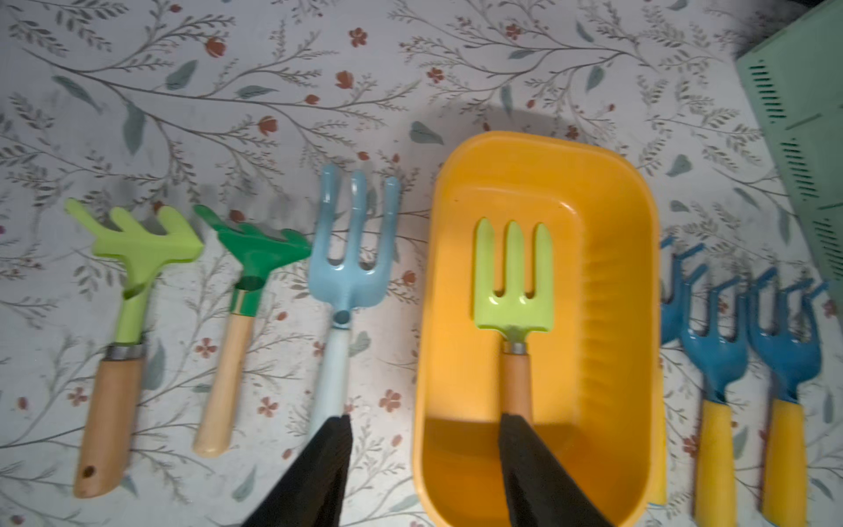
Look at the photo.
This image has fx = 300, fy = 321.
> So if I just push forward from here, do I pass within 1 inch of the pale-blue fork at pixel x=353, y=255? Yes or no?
No
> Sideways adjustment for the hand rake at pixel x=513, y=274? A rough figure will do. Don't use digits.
Right: three inches
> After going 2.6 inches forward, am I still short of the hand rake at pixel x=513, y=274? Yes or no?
Yes
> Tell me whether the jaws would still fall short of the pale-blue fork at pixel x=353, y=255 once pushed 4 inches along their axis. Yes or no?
Yes
